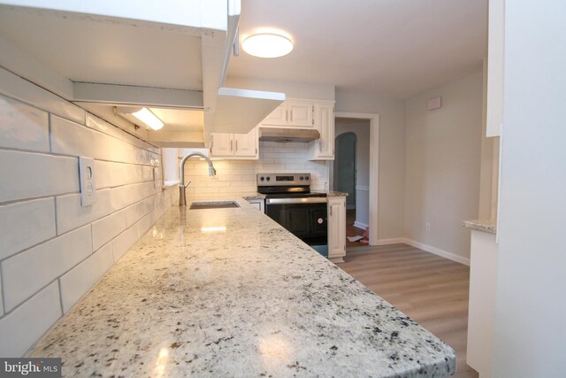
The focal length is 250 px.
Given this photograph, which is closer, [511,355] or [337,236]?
[511,355]

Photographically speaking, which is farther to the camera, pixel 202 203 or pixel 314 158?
pixel 314 158

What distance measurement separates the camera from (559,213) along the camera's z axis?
2.86ft

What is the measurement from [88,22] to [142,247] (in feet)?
2.33

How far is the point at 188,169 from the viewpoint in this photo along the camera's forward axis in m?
3.23

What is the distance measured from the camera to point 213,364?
32 centimetres

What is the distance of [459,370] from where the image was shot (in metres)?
1.49

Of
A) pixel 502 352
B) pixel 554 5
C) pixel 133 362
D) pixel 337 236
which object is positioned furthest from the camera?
pixel 337 236

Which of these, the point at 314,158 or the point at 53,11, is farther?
the point at 314,158

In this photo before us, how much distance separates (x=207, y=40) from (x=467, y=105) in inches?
151

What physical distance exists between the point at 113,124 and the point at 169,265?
0.46 meters

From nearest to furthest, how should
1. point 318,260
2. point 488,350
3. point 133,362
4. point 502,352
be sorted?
point 133,362 → point 318,260 → point 502,352 → point 488,350

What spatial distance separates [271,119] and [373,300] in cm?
291

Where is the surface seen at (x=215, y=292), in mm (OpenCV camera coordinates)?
(-143, 219, 520)

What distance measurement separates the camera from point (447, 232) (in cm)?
347

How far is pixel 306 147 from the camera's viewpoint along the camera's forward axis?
3.66 meters

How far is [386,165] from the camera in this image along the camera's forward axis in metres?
4.07

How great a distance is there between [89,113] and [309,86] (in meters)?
3.15

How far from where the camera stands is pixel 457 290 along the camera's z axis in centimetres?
248

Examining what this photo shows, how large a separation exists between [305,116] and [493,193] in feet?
7.48

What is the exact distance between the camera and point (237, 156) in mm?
3117

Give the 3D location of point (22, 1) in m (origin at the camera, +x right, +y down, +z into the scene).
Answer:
(-0.28, -0.20, 0.26)

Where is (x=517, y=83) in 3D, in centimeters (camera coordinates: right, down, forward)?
(94, -42, 99)
